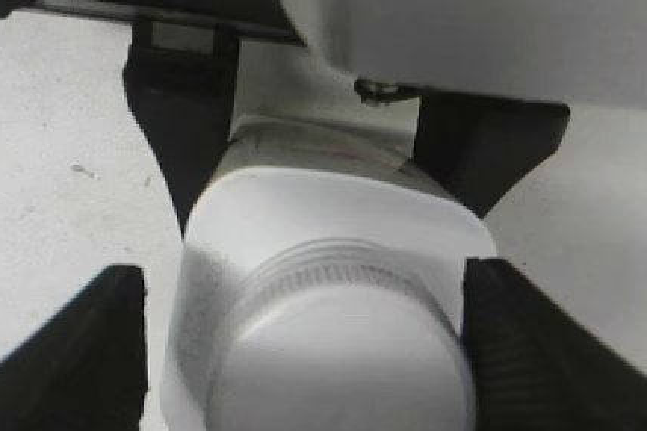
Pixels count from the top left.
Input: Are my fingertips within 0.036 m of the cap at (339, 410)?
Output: yes
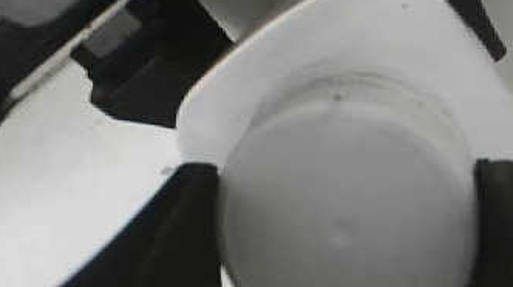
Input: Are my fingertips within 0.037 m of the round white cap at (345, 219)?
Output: yes
